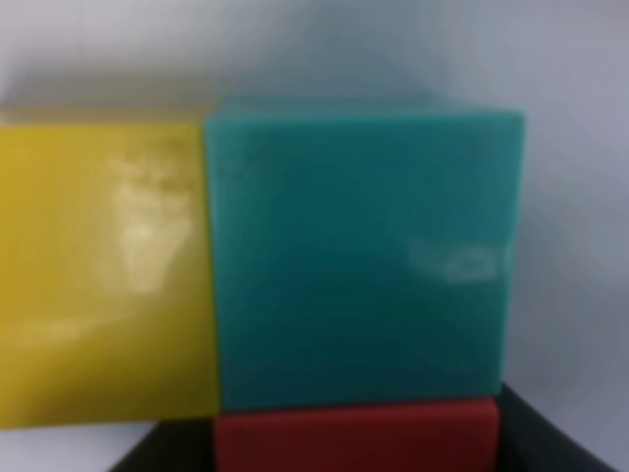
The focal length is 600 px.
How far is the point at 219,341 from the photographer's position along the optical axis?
90 mm

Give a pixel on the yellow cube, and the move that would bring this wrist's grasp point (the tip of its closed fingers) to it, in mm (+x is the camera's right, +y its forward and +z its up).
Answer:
(103, 270), offset (-33, -34, 25)

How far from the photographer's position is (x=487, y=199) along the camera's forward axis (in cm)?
8.7

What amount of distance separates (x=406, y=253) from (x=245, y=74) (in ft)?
0.150

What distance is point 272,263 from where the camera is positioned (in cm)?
8.7

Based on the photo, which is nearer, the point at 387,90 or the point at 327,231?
the point at 327,231

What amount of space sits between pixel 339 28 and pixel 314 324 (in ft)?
0.173

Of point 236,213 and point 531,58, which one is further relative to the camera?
point 531,58

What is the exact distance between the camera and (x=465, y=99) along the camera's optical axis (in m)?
0.112

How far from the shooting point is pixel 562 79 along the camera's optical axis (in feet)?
0.364

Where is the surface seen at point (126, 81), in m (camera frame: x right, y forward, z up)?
(-0.034, 0.107, 0.028)

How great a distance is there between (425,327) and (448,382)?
1.0 cm

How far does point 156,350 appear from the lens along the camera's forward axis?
0.090 metres

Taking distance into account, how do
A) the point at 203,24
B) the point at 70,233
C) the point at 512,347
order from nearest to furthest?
the point at 70,233, the point at 203,24, the point at 512,347

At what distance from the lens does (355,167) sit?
8.4 centimetres

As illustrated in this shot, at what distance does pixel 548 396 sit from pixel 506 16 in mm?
67

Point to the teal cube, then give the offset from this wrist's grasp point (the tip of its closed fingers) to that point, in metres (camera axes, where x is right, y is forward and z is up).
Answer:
(359, 256), offset (0.004, -0.032, 0.027)

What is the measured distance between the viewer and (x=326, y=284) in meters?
0.089

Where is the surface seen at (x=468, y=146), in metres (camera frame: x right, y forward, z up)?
(0.021, 0.084, 0.013)
